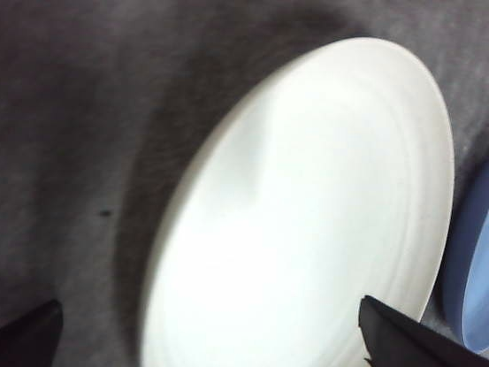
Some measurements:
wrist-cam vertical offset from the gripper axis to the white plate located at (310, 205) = 0.005 m up
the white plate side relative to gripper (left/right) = right
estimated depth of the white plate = 0.196 m
